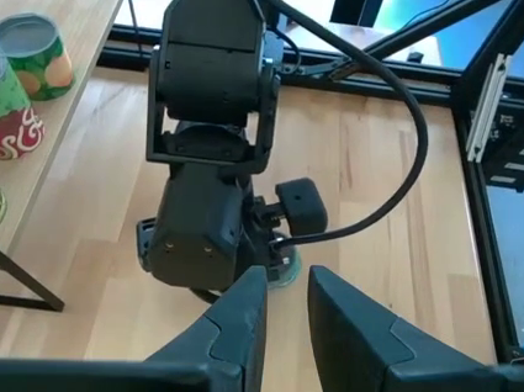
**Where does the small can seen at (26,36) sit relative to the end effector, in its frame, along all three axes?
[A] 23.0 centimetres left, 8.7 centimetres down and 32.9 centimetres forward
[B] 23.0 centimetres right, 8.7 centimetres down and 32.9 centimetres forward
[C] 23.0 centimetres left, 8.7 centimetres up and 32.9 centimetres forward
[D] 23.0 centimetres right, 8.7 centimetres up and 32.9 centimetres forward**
C

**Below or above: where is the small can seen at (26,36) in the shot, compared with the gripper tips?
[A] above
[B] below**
A

